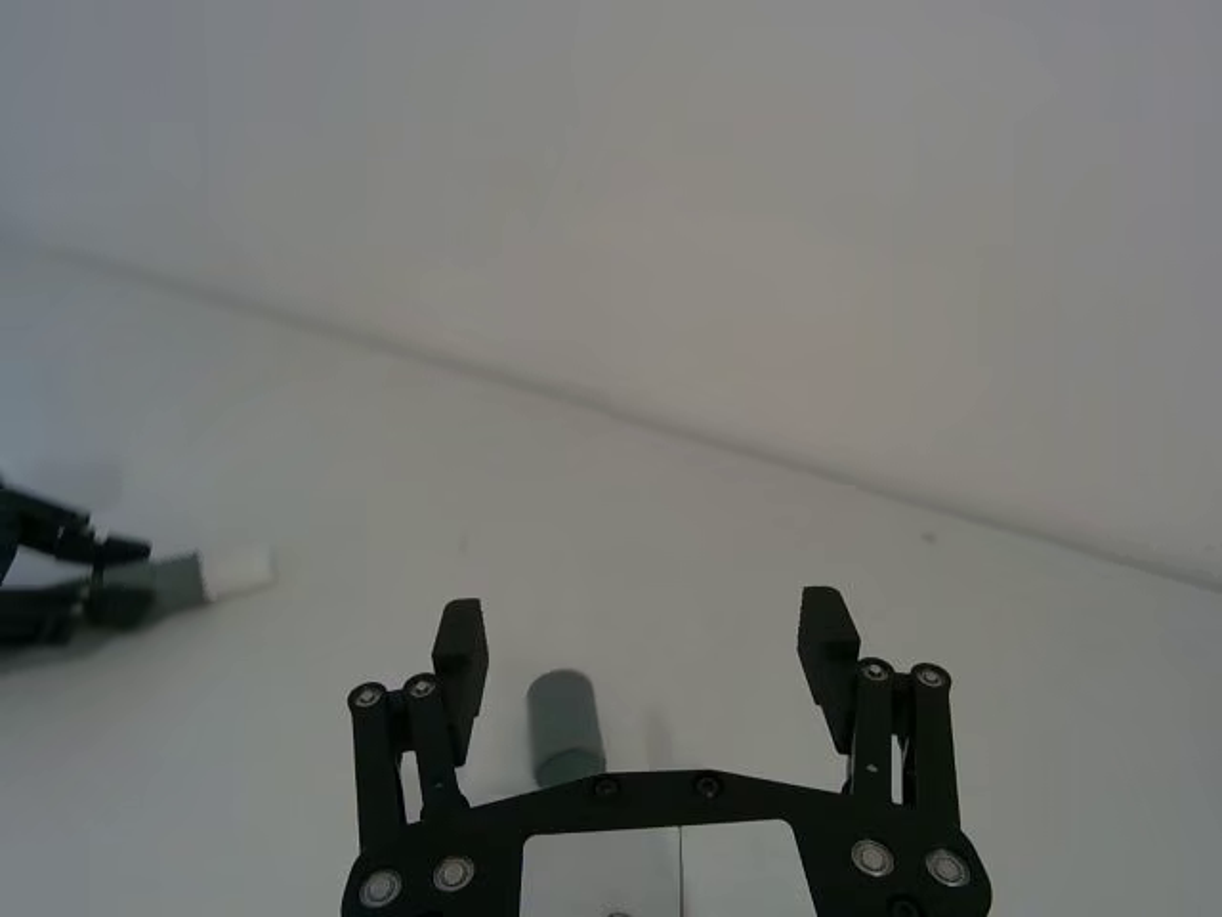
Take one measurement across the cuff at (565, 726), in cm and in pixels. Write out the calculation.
True size ≈ 2.6 cm
Edges: (528, 733), (598, 720)
Size in pixels = √((598 - 528)² + (733 - 720)²) = 71 px
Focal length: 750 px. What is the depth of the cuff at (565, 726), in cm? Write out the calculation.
Depth = focal length · true size / size in pixels = 750 · 2.6 / 71 = 27.5 cm
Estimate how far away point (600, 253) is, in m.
0.47
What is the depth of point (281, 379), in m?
0.50
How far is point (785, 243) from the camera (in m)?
0.43
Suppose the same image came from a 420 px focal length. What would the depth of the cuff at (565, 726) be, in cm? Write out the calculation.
Depth = focal length · true size / size in pixels = 420 · 2.6 / 71 = 15.4 cm
